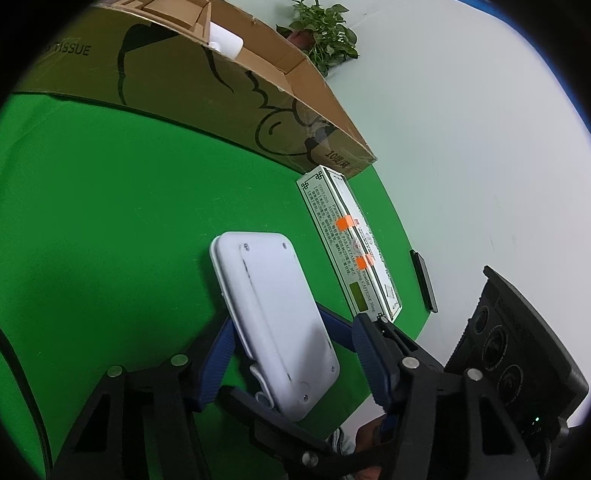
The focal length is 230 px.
**The spot at pixel (259, 219) or the spot at pixel (149, 229): which one is nearer the camera?**
spot at pixel (149, 229)

**How far does the spot at pixel (130, 256) lie from the point of view of this shot (cm)?**
9.6

**Estimate the true distance between the spot at pixel (112, 185) and the spot at pixel (259, 219). [cm]**
11.4

**Distance, the spot at pixel (149, 229) to the spot at pixel (242, 149) (cm)?**
13.1

**If you measured straight from the spot at pixel (203, 202) to the spot at pixel (300, 132) with a ruler, what would you get (cm)?**
11.8

